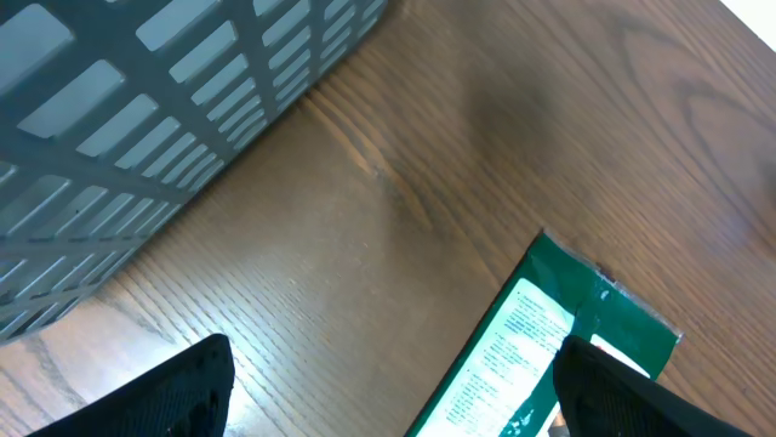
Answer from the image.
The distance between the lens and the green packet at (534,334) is 29.3 centimetres.
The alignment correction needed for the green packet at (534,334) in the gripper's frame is 10.7 centimetres right and 13.4 centimetres down.
